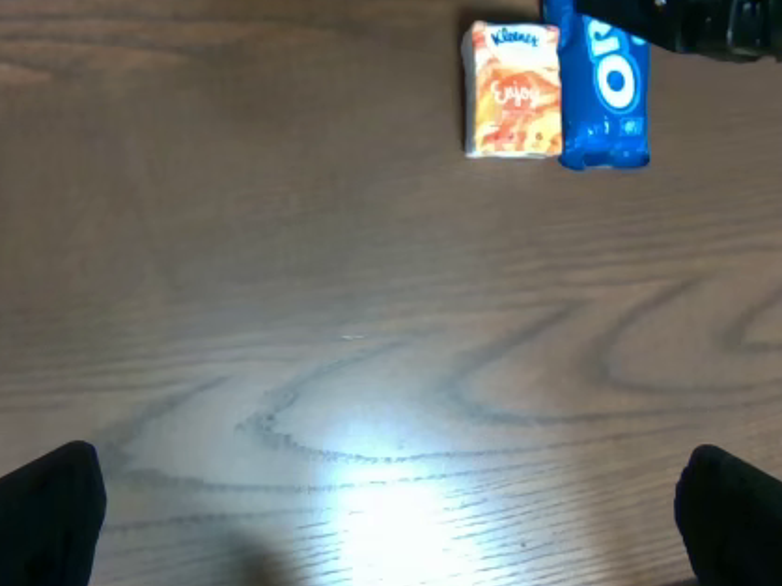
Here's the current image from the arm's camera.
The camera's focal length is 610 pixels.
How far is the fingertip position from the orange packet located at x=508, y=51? It measures 0.29 m.
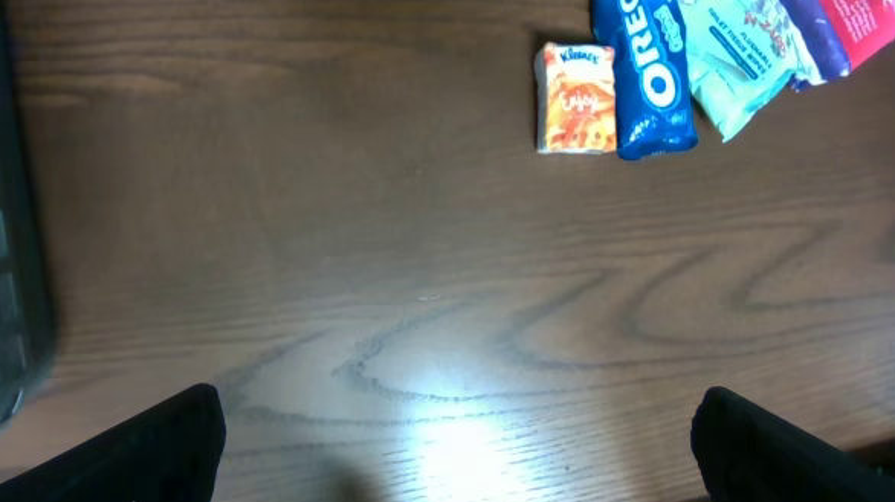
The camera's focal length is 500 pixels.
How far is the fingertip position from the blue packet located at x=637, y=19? It measures 0.33 m.
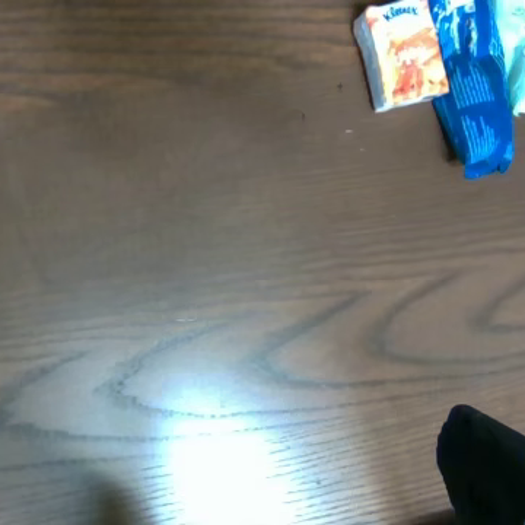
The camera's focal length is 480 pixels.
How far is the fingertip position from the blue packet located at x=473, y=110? It measures 0.37 m.
